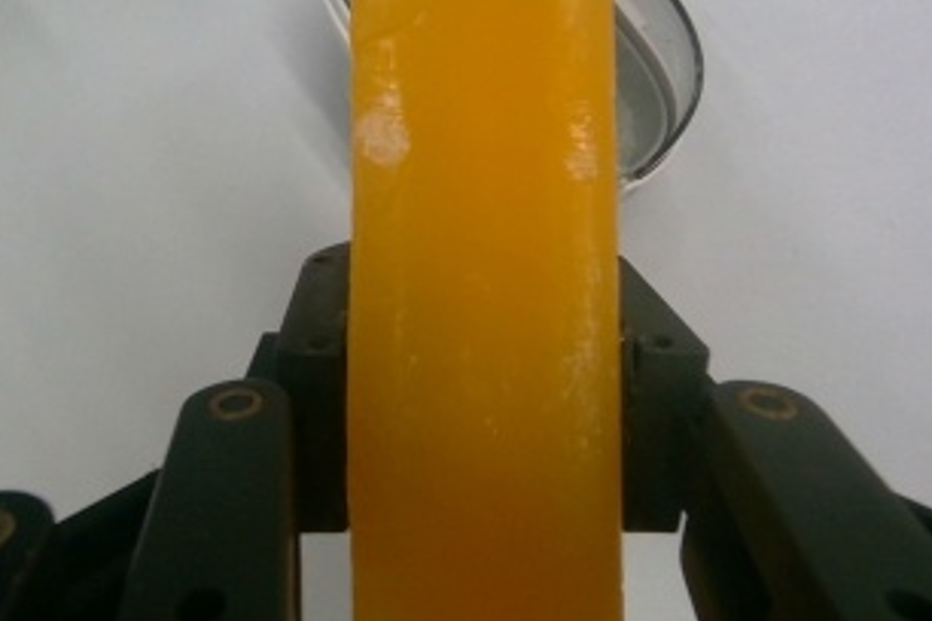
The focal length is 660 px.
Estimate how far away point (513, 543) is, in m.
0.069
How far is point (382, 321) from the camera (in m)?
0.071
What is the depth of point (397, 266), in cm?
7.1
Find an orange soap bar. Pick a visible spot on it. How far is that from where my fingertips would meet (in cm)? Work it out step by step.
Where the fingertips would meet: pixel (456, 296), depth ≈ 11.2 cm
Orange soap bar: pixel (482, 327), depth ≈ 7.0 cm
Ahead = object depth - fingertip depth = 7.0 - 11.2 = -4.2 cm
Right of the fingertips ≈ -0.1 cm
Down from the fingertips ≈ 0.1 cm
Total distance = sqrt(ahead^2 + right^2 + down^2) = sqrt((-4.2)^2 + (-0.1)^2 + 0.1^2) = 4.2 cm
